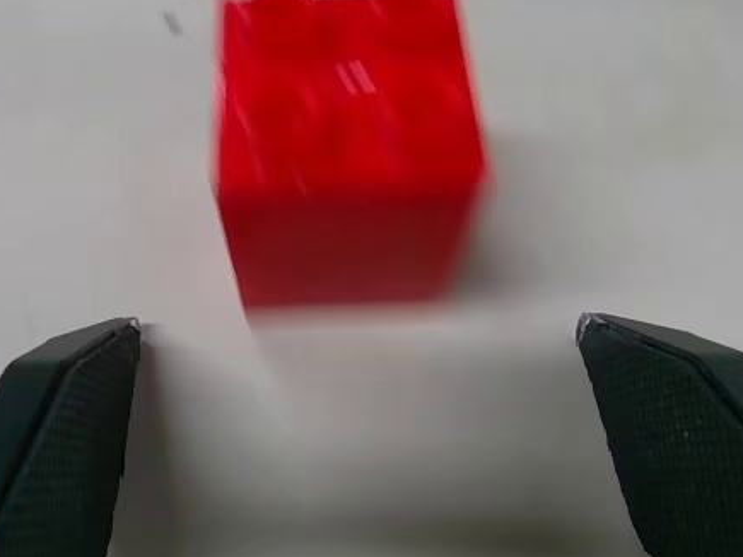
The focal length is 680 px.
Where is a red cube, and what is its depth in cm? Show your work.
Location: (352, 170)
Edge pixels: (217, 144), (480, 134)
Span in pixels = sqrt((480 - 217)^2 + (144 - 134)^2) = 263 px
Physical span ≈ 3.0 cm
Depth = focal length * physical span / span in pixels = 680 * 3.0 / 263 = 7.8 cm
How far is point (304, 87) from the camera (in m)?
0.080
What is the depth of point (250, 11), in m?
0.085
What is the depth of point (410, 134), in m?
0.077
